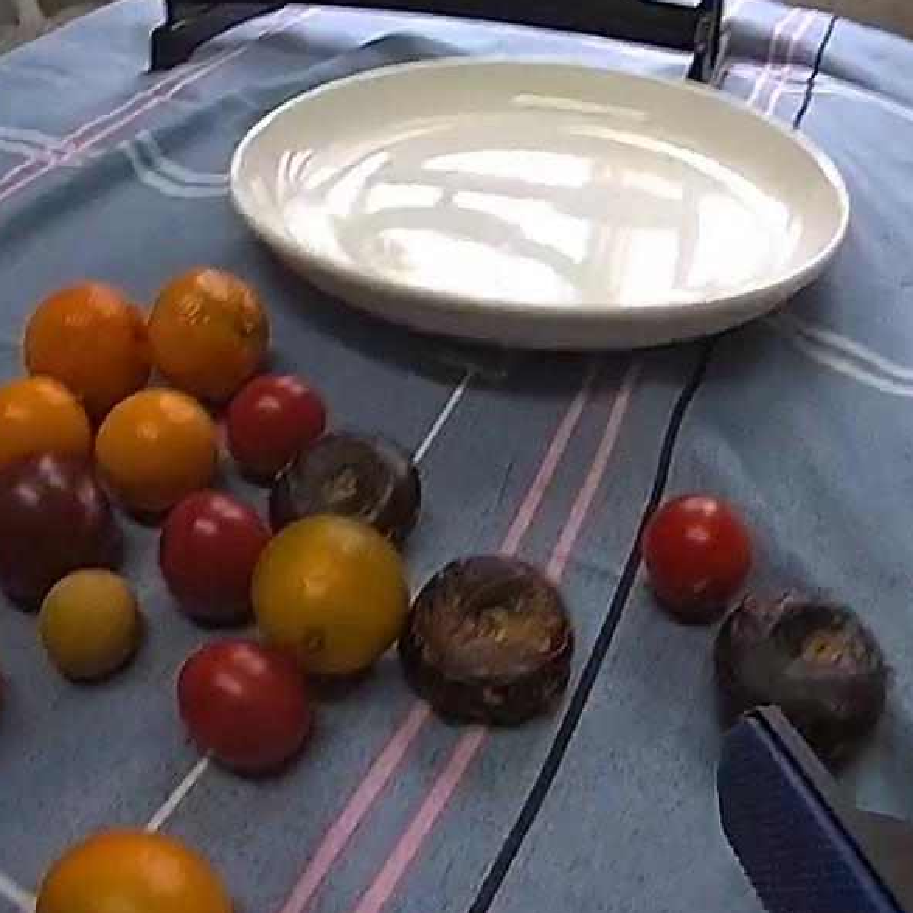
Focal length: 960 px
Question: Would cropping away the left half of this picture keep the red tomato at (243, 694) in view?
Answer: no

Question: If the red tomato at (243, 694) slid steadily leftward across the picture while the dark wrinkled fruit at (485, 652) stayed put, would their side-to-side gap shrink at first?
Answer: no

